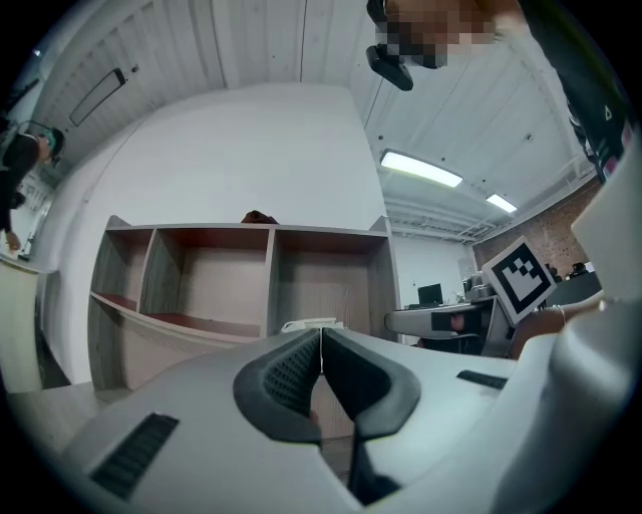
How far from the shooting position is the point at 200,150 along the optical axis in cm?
53.2

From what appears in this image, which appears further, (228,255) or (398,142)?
(398,142)

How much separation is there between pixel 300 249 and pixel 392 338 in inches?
12.25

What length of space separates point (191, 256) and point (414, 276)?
4.267 meters

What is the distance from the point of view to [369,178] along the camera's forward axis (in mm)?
568

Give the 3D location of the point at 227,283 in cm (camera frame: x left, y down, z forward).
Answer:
(26.2, 7.6, 37.8)

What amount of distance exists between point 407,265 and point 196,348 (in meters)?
4.214

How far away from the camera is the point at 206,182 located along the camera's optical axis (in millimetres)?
477

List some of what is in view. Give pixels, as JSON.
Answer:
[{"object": "pack", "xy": [311, 324]}]

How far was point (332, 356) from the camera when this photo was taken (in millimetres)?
92

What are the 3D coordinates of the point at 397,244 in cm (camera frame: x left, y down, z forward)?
(-203.6, -31.3, 380.8)

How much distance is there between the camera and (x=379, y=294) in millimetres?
354

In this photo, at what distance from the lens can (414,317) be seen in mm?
153

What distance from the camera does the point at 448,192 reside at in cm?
240.5

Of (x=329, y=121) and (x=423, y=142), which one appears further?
(x=423, y=142)

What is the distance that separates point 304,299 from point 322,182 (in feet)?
1.365

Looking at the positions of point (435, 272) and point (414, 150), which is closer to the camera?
point (414, 150)

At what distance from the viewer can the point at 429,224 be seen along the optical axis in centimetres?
355.9
